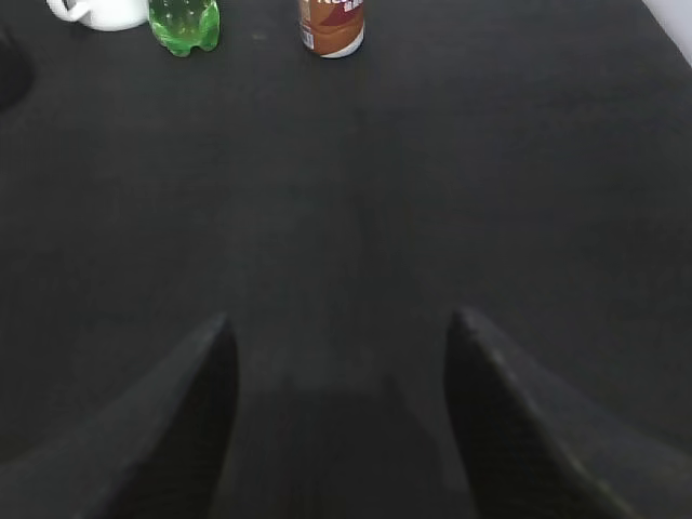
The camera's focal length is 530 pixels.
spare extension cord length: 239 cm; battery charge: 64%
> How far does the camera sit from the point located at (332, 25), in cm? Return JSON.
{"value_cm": 41.0}
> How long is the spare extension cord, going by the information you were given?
The spare extension cord is 239 cm long.
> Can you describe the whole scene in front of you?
A wide, dark surface fills most of the view, with two blurry dark gripper fingers reaching in from the bottom. Along the top edge, partly cut off, are a white item with a handle, the base of a green see-through bottle and a brown container with a white bottom rim. Part of a dark object also shows at the left edge.
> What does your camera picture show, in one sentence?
It shows a mostly empty black surface with a few partly visible containers along the far edge and two dark gripper fingers in the foreground.
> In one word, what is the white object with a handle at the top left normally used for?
Drinking
